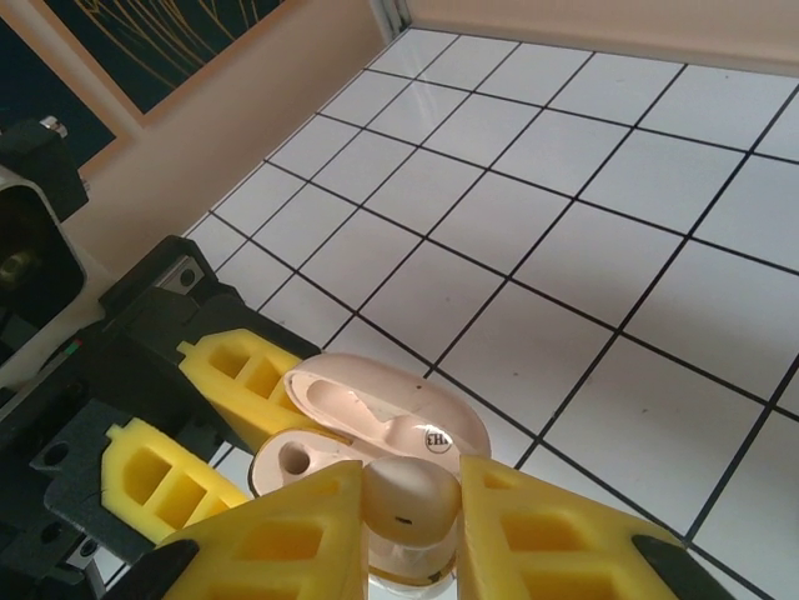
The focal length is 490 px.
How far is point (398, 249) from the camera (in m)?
0.483
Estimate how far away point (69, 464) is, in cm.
11.7
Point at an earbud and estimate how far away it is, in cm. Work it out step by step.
Pixel: (412, 494)
Opposite edges: (409, 546), (413, 458)
Apparent size = sqrt((413 - 409)^2 + (546 - 458)^2) = 88 px
Actual size: about 1.4 cm
Distance from the camera = focal length * actual size / apparent size = 490 * 1.4 / 88 = 7.8 cm
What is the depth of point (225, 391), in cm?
13.2
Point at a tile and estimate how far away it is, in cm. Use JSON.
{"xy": [722, 311], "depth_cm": 34.1}
